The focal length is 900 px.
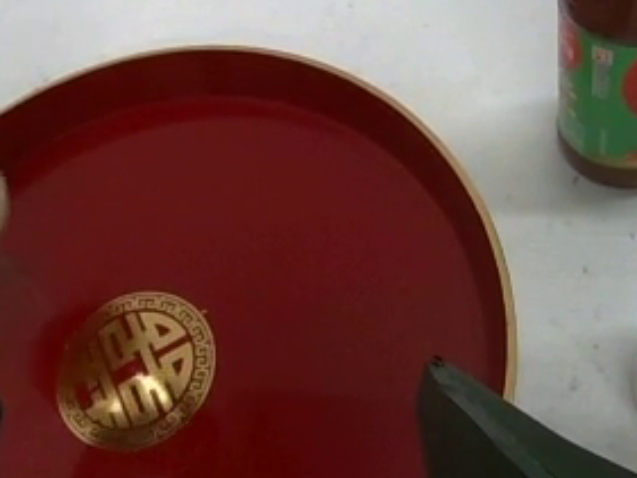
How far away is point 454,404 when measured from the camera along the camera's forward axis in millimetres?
128

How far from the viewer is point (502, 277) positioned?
0.318m

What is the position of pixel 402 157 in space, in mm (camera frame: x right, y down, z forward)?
(34, -33, 376)

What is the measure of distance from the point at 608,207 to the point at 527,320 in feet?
0.187

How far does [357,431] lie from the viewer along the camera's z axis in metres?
0.325

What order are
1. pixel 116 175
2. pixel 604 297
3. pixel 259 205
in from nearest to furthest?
pixel 604 297
pixel 259 205
pixel 116 175

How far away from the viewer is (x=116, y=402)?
1.155ft

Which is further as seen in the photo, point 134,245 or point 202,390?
point 134,245

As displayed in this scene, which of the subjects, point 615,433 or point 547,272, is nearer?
point 615,433

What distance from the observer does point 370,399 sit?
1.083 feet

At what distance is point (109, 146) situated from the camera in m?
0.426

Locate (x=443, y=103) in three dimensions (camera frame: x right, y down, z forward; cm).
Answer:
(5.3, -5.9, 39.8)

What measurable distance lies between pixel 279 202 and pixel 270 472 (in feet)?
0.388

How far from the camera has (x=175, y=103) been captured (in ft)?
1.402

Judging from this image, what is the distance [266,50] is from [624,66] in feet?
0.530

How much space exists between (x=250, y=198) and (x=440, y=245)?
0.088 m

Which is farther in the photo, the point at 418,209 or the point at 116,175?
the point at 116,175

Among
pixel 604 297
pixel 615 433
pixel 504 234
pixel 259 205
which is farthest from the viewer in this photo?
pixel 259 205

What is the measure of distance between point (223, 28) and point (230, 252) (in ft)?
0.444

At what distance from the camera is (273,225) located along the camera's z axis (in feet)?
1.245

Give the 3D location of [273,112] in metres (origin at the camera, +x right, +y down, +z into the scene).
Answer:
(-0.021, -0.058, 0.411)

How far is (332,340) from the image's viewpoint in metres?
0.346

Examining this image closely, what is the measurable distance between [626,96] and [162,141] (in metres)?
0.207
